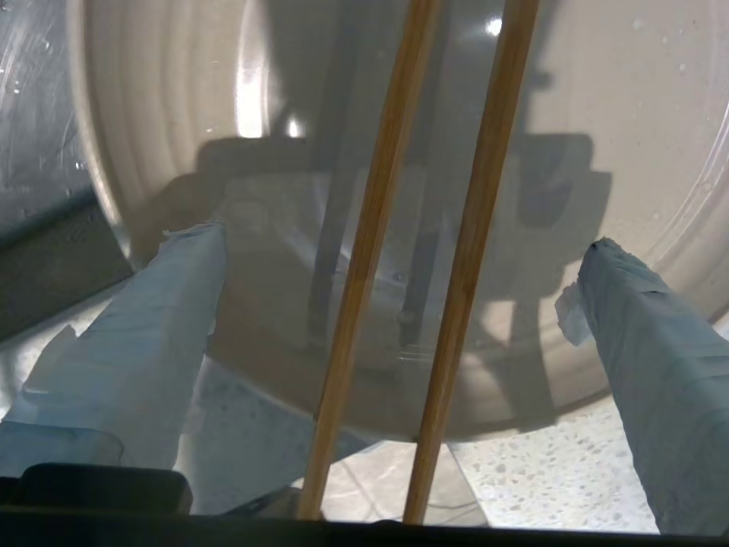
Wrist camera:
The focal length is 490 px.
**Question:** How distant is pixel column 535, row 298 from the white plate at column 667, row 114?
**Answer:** 6.7 cm.

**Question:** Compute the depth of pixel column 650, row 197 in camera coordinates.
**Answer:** 15.5 cm.

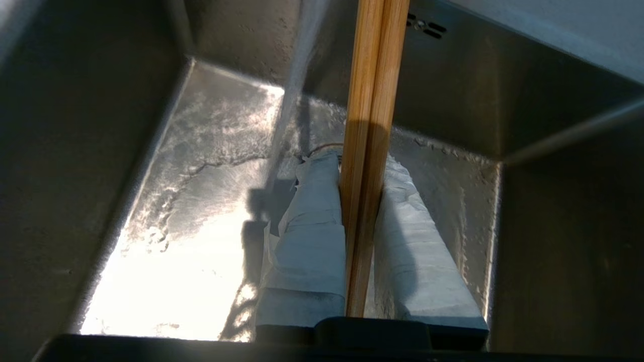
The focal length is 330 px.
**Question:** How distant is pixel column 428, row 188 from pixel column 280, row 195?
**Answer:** 21.1 cm.

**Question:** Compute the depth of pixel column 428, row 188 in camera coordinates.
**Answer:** 46.5 cm.

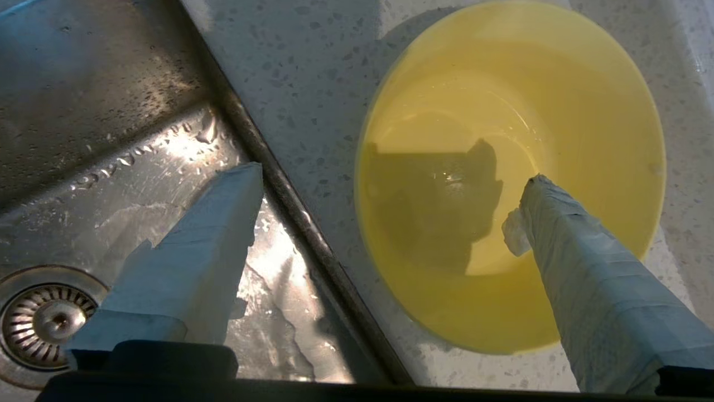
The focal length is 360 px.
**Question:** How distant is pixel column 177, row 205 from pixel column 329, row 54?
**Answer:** 27.8 cm.

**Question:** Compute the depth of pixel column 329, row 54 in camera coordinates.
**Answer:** 15.9 cm.

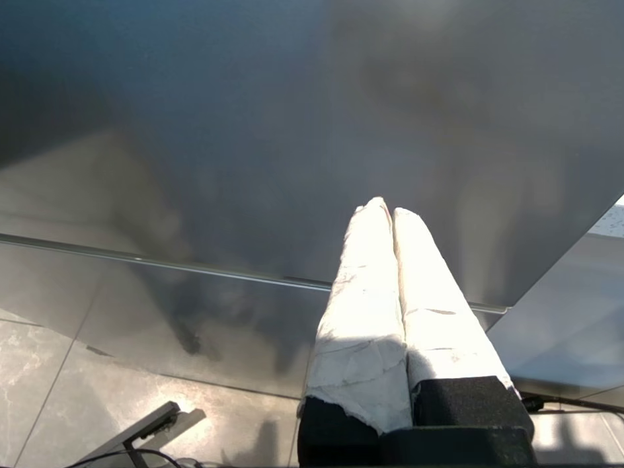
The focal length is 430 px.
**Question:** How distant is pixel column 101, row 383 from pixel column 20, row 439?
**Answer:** 20.5 cm.

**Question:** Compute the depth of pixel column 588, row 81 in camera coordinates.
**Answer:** 17.8 cm.

